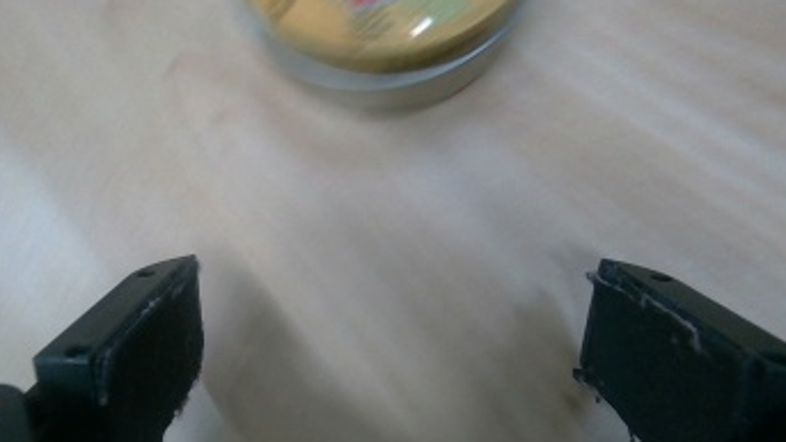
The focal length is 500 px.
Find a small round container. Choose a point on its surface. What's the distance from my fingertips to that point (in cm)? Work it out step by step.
Where the fingertips would meet: pixel (382, 292), depth ≈ 11.2 cm
Small round container: pixel (388, 49), depth ≈ 10.5 cm
Ahead = object depth - fingertip depth = 10.5 - 11.2 = -0.7 cm
Right of the fingertips ≈ 0.1 cm
Down from the fingertips ≈ -5.2 cm
Distance = √(ahead² + right² + down²) = √((-0.7)² + 0.1² + (-5.2)²) = 5.2 cm
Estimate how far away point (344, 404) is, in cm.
10.3
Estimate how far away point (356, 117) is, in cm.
12.2
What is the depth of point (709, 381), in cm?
6.4
